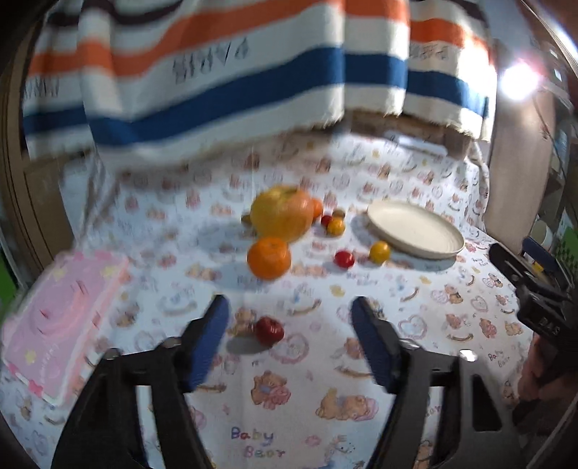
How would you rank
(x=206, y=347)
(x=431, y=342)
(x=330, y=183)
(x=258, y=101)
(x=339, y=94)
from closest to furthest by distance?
1. (x=206, y=347)
2. (x=431, y=342)
3. (x=339, y=94)
4. (x=258, y=101)
5. (x=330, y=183)

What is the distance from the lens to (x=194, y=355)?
0.067 m

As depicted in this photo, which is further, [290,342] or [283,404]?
[290,342]

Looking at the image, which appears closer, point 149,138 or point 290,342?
point 290,342

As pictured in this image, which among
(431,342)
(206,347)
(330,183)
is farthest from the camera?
(330,183)

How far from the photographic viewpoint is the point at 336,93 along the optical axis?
0.783ft

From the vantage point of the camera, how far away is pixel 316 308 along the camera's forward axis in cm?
21.8

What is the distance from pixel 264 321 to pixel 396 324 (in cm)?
13.5

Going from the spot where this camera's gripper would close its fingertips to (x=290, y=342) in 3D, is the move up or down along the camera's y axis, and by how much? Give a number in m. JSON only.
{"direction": "down", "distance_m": 0.056}

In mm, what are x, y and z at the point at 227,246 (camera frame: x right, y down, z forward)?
(-85, 9, 305)

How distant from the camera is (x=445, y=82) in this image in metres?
0.267

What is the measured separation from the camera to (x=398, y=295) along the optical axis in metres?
0.234

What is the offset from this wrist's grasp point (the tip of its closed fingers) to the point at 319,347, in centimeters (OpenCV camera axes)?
(2.8, 6.0, 4.9)

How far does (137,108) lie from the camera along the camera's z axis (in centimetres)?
23.9

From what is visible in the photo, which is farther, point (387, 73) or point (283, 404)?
point (387, 73)

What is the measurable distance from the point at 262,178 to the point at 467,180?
0.520 m

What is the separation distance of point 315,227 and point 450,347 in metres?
0.266

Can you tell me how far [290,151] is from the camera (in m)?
0.368

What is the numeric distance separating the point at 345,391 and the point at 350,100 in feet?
1.316

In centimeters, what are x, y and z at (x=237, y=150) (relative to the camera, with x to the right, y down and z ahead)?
(-8.9, -15.7, 35.8)

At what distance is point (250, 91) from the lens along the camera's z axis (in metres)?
0.264

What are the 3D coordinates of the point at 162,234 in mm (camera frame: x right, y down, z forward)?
(-214, -10, 333)

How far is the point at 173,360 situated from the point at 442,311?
0.889 ft

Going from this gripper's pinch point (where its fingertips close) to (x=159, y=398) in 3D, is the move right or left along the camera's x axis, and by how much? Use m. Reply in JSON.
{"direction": "left", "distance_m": 0.037}

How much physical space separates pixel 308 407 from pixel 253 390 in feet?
0.145

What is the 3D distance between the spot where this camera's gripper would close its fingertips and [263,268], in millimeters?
105

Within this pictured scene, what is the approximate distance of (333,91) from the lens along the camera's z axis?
236mm
